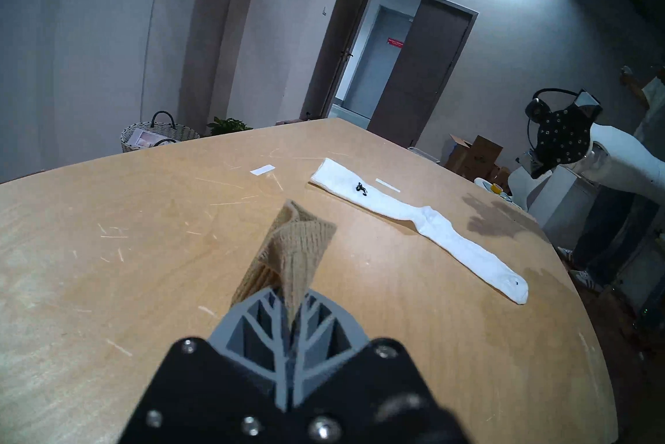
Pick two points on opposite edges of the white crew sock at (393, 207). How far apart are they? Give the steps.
True size ≈ 29.6 cm
Edges: (320, 165), (528, 287)
Size in the image = √((528 − 320)² + (287 − 165)²) = 241 px
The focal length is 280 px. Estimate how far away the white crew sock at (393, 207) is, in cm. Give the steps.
Depth = focal length × true size / size in the image = 280 × 29.6 / 241 = 34.4 cm
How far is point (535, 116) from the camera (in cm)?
38.3
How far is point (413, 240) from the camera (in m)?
0.328
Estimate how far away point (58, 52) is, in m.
1.003
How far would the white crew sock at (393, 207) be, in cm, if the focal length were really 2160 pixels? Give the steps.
Depth = focal length × true size / size in the image = 2160 × 29.6 / 241 = 265.3 cm
